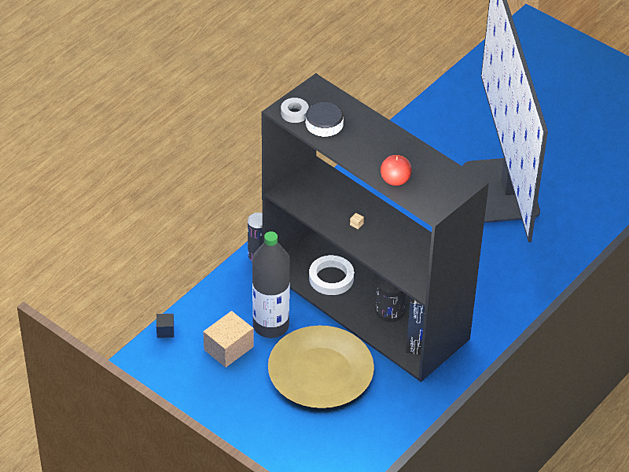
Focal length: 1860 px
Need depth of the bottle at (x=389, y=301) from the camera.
4.45 meters
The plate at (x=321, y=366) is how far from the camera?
4.41 meters
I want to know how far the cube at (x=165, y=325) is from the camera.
4.44 meters
